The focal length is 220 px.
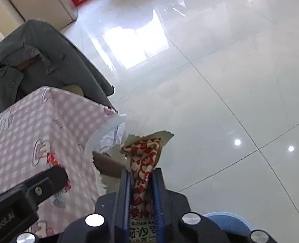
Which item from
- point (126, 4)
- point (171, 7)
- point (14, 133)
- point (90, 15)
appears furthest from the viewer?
point (90, 15)

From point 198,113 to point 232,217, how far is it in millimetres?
699

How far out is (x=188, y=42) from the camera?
5.432 ft

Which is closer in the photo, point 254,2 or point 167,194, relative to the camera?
point 167,194

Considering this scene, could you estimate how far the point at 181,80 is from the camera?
1412mm

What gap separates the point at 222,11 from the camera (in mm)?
1781

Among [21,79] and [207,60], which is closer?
[21,79]

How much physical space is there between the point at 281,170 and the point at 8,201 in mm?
1001

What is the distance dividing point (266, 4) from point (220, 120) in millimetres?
1361

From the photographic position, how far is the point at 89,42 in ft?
7.907

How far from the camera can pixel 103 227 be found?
0.240 ft

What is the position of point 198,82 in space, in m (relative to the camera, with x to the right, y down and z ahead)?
(0.306, -0.242, 1.344)

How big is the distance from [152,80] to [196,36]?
0.546m

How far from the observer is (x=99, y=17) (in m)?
2.851

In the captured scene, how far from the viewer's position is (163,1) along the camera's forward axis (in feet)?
7.788

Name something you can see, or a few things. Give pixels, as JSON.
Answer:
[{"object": "red-and-white patterned foil wrapper", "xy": [144, 164]}]

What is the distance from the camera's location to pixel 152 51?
1.758 meters

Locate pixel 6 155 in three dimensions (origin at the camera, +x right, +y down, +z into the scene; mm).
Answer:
(-281, 69, 372)
